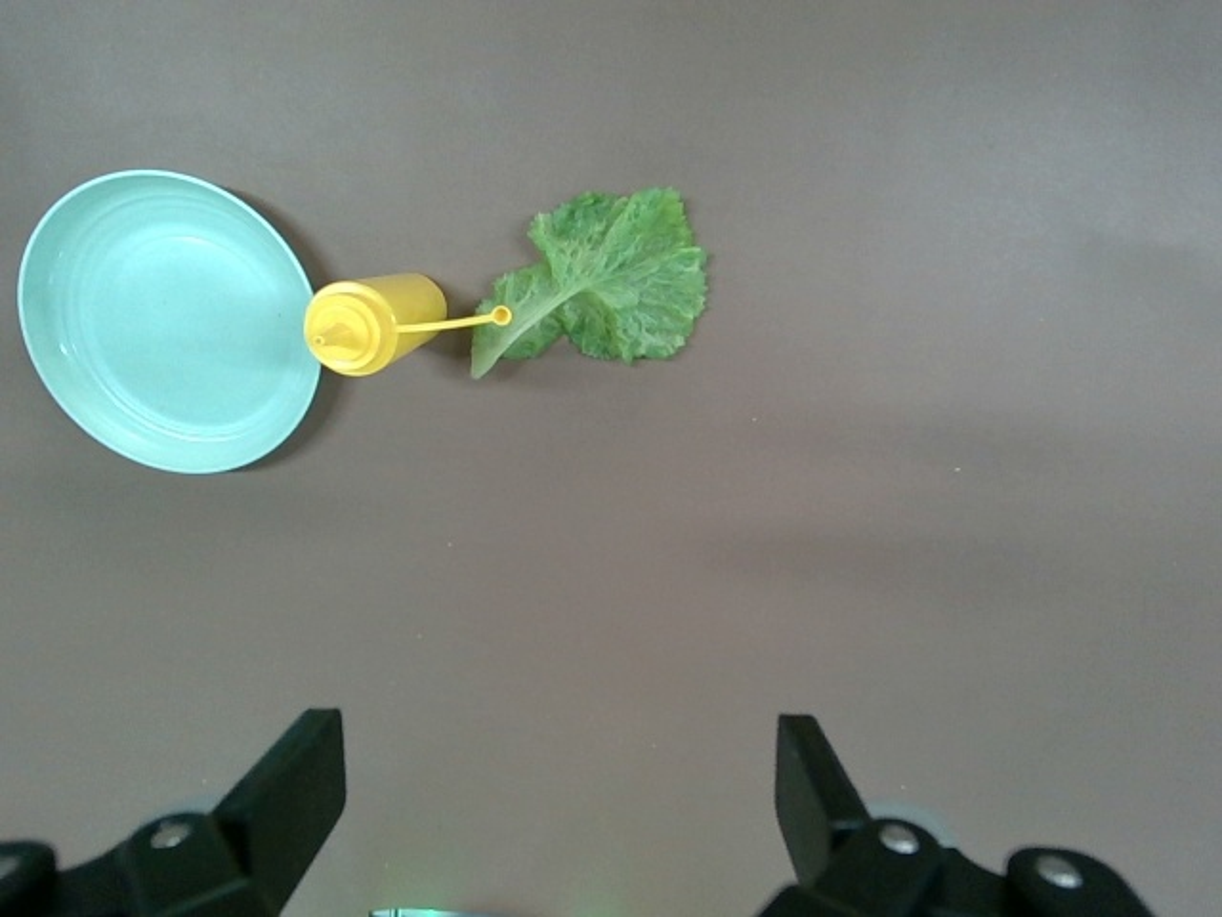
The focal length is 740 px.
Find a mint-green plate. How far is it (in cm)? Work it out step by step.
Position in the image: (163, 297)
Endpoints: (152, 171), (181, 469)
Size in the image = sqrt((181 - 152)^2 + (469 - 171)^2) = 299 px
Physical size ≈ 19.8 cm
Depth = focal length * physical size / size in the image = 740 * 19.8 / 299 = 49.0 cm
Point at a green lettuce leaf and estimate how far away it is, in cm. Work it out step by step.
Position in the image: (617, 285)
Endpoints: (494, 289), (703, 268)
Size in the image = sqrt((703 - 494)^2 + (289 - 268)^2) = 210 px
Physical size ≈ 13.8 cm
Depth = focal length * physical size / size in the image = 740 * 13.8 / 210 = 48.6 cm
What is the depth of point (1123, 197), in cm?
48.3
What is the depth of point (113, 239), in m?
0.488
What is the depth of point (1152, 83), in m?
0.464
